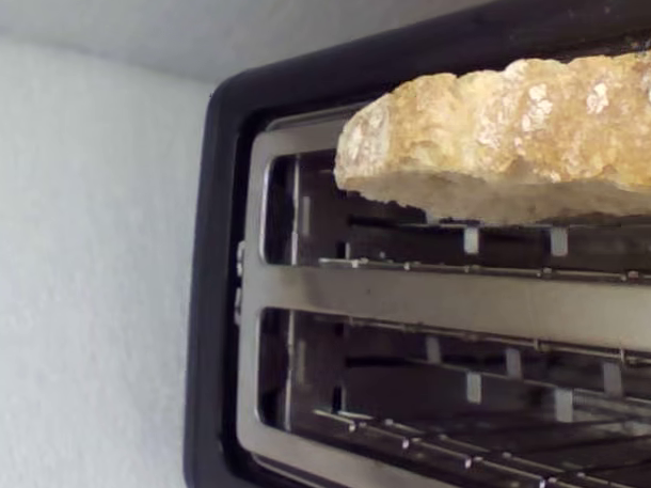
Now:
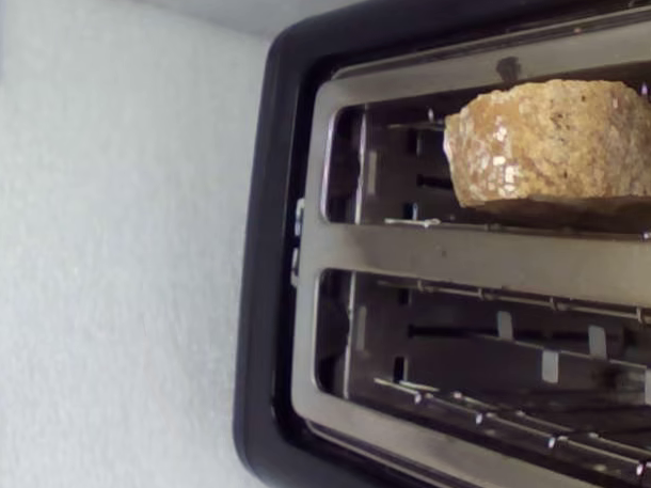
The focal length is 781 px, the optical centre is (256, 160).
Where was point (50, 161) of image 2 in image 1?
[2, 210]
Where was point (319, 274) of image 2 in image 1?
[260, 313]
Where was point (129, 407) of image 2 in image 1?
[84, 446]
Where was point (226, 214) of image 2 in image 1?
[175, 253]
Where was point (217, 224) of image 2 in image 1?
[166, 264]
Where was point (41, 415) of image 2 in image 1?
out of view
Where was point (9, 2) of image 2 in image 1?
out of view
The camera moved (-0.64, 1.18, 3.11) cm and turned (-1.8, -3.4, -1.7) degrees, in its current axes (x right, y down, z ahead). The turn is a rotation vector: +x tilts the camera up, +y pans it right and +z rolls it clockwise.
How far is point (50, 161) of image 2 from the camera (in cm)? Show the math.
Match in image 1: (2, 210)
Lens distortion: small
Corrected for the turn = (2, 210) rotated by (1.8, 3.4, 1.7) degrees = (52, 178)
Disparity in y = 178 - 161 = 17 px
Pixels from centre = 178 - 160 = 18 px
Depth = (focal length × move down - pixels from centre × move ahead) / disparity = (781 × 1.18 - 18 × 3.11) / 17 = (921.58 - 55.98) / 17 = 865.6 / 17 = 50.9 cm
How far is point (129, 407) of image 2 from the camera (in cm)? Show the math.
Match in image 1: (84, 446)
Lens distortion: small
Corrected for the turn = (84, 446) rotated by (1.8, 3.4, 1.7) degrees = (126, 411)
Disparity in y = 411 - 407 = 4 px, too small to triangulate
Depth by eye ≈ 49.8 cm
